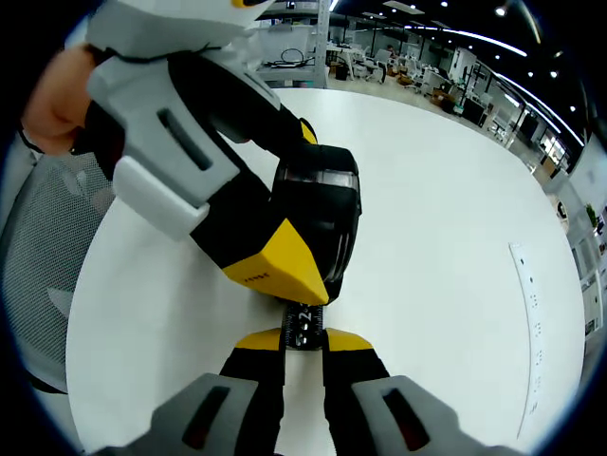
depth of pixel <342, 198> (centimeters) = 9
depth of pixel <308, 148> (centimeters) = 10
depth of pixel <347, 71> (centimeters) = 295
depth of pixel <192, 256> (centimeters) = 15
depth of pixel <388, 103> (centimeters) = 40
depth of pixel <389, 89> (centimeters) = 290
